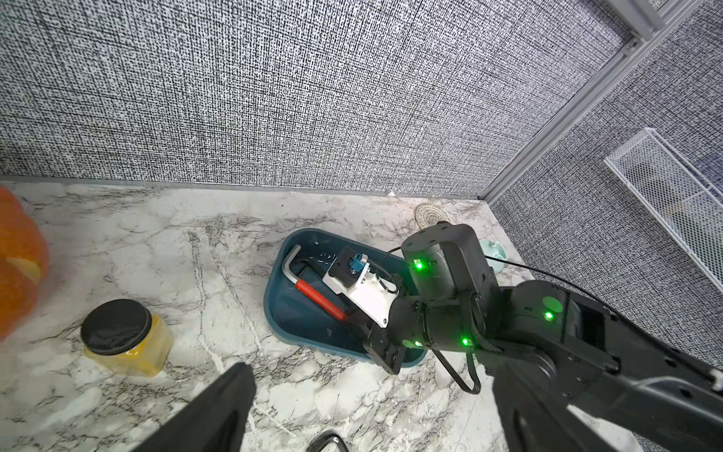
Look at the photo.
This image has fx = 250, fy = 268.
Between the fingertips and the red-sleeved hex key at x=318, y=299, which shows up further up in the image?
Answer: The red-sleeved hex key at x=318, y=299 is further up in the image.
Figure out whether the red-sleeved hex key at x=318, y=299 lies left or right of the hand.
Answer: I'd say left.
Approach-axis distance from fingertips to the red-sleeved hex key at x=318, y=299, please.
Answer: Looks like 9.2 inches.
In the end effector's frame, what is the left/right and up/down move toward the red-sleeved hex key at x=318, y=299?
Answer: Move 3.0 inches to the left and 6.8 inches down.
